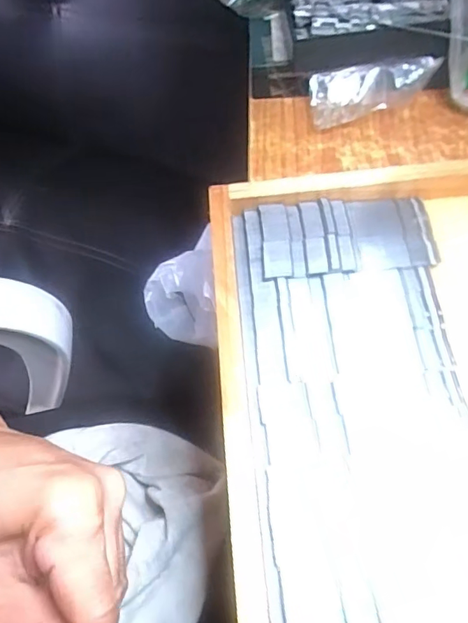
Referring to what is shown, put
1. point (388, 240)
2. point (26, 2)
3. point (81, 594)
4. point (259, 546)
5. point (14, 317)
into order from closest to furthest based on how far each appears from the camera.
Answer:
point (81, 594), point (259, 546), point (388, 240), point (14, 317), point (26, 2)

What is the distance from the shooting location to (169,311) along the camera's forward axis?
69.3 cm

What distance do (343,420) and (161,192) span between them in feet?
2.332

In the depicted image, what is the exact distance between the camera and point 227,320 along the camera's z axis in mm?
261

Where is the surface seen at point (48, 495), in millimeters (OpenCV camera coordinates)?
(-76, 75, 202)

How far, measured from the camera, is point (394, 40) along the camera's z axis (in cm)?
33.1

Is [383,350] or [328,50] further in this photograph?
[328,50]

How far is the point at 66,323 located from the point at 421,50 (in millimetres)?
385

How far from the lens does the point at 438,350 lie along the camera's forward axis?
0.262m

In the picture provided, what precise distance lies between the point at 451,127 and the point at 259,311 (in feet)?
0.677

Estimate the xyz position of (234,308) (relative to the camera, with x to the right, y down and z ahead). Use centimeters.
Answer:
(0.0, -0.2, 26.7)

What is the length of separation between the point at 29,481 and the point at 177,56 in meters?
0.659

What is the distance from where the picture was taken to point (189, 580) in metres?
0.313

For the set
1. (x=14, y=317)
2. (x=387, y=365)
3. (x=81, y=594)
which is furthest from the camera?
(x=14, y=317)

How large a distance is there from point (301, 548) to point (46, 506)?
111mm

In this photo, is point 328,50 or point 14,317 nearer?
point 328,50

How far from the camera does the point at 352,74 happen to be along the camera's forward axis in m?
0.346

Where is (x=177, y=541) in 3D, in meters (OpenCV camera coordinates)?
(-0.037, 0.150, 0.321)

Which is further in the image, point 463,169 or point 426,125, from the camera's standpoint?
point 426,125

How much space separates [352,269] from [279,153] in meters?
0.115

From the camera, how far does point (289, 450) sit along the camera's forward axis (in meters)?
0.239

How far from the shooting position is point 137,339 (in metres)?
0.686

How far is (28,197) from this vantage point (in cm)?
84.6
